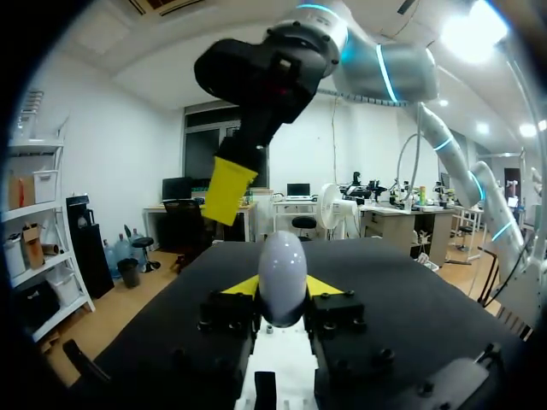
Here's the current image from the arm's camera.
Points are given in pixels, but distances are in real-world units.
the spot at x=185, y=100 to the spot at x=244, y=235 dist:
2.4 metres
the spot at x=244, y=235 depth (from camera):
2.1 metres
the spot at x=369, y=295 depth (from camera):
0.3 metres
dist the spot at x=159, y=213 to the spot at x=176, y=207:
1.2 metres
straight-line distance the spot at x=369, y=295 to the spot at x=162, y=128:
3.4 metres
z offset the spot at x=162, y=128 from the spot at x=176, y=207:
0.7 metres
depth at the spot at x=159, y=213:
2.4 metres
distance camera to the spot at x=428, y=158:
2.3 metres
